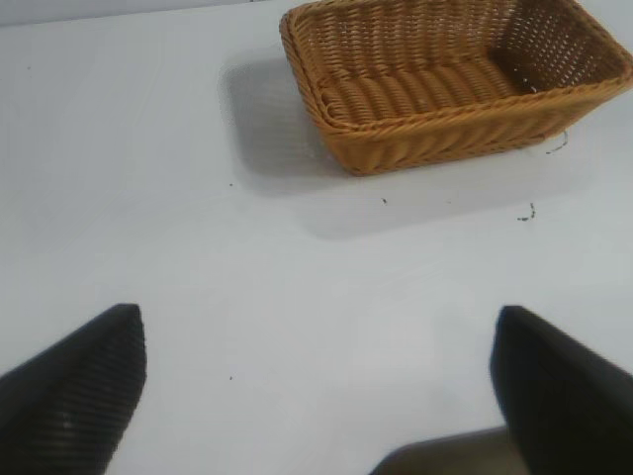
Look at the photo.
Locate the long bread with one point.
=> Can't see any long bread
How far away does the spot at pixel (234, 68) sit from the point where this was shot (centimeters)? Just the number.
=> 53.4
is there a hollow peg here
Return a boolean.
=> False
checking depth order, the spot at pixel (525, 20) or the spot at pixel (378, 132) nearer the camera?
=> spot at pixel (378, 132)
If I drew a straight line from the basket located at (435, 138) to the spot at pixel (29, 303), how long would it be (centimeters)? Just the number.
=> 32.4
